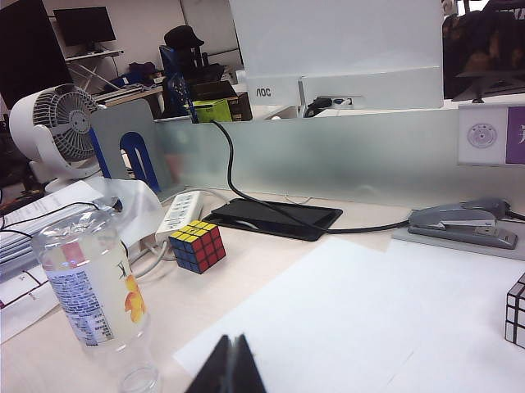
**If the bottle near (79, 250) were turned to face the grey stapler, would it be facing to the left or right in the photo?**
right

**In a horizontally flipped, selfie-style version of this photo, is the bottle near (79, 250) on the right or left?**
right

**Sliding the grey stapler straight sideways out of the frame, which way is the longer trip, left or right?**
left

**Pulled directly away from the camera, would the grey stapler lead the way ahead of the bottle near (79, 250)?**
yes

